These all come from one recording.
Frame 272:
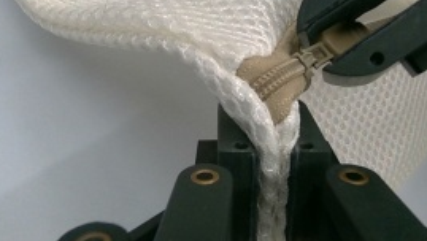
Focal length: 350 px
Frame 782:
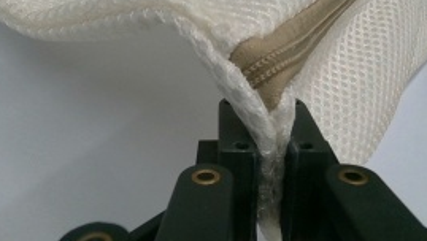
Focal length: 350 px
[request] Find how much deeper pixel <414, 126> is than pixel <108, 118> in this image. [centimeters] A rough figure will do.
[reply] 6
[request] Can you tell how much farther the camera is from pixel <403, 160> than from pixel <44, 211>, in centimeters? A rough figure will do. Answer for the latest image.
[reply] 7
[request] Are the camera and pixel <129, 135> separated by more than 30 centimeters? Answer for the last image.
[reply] no
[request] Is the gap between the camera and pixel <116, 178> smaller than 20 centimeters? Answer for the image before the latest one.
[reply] yes
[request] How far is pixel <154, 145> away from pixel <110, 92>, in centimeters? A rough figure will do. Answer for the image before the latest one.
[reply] 3
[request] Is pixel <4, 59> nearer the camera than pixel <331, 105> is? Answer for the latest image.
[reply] no
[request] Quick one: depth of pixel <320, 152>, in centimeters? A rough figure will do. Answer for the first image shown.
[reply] 7
